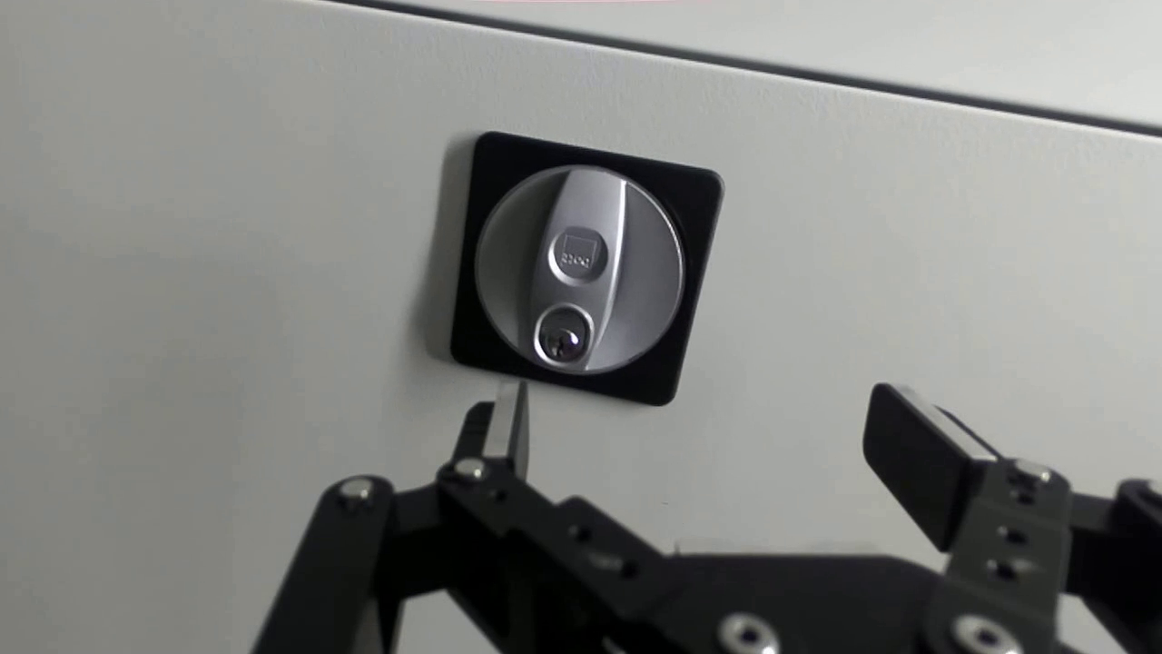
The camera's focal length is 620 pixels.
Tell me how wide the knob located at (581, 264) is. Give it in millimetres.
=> 79mm
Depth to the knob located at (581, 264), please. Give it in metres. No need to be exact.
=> 0.23m
